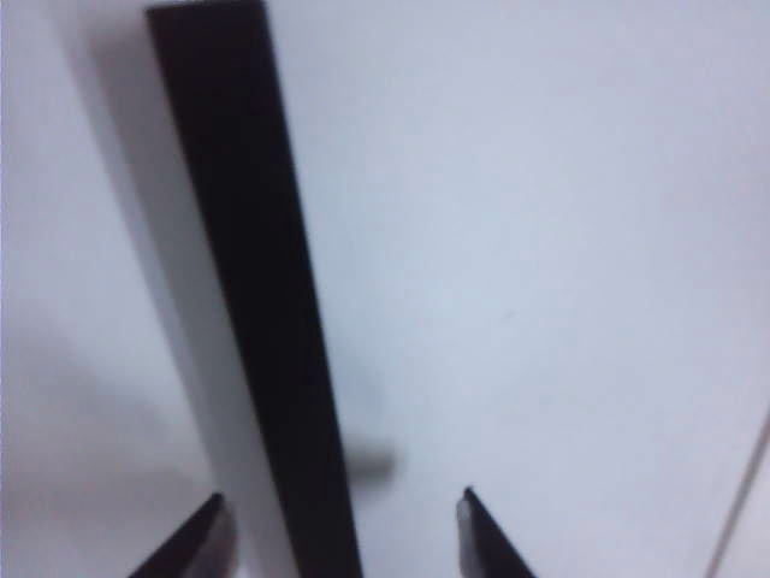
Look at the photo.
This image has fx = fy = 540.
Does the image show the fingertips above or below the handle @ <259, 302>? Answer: below
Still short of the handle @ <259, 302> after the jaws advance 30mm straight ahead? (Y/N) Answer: N
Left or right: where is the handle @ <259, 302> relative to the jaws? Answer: left
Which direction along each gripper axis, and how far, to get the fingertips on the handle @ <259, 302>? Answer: 14mm to the left, 33mm up, 14mm forward
